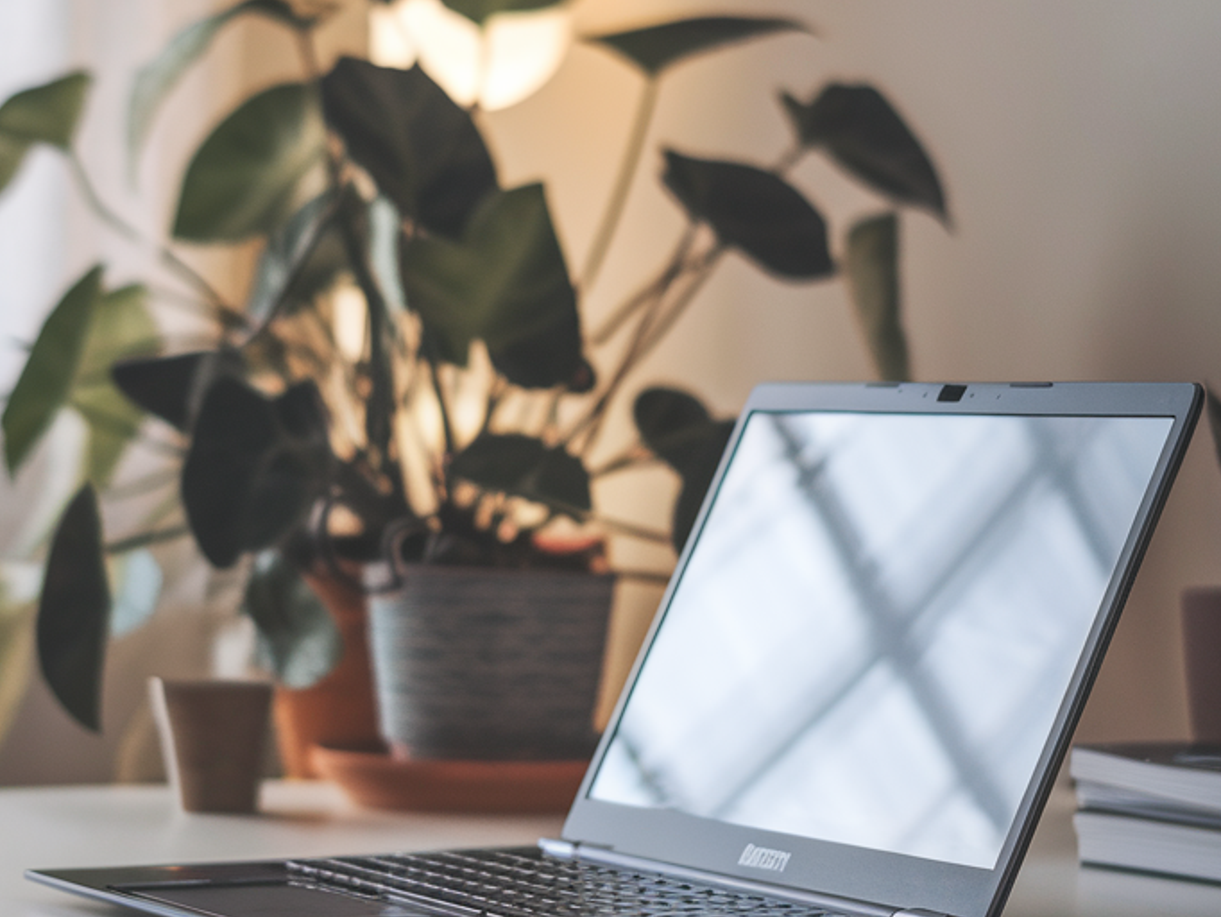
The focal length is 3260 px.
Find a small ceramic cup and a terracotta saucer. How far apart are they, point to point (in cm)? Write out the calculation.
Small ceramic cup: at (213, 740), depth ≈ 178.1 cm
Terracotta saucer: at (452, 783), depth ≈ 183.8 cm
Offset across the image ≈ 13.2 cm
Depth offset = 183.8 − 178.1 = 5.7 cm
Straight-line distance = √(offset across the image² + depth offset²) = √(13.2² + 5.7²) = 14.4 cm
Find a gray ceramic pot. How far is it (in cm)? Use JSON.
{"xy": [489, 661], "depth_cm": 188.9}
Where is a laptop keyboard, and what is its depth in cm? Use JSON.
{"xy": [566, 894], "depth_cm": 141.8}
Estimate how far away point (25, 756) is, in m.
2.639
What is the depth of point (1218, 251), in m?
1.897
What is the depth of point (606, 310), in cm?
248.3
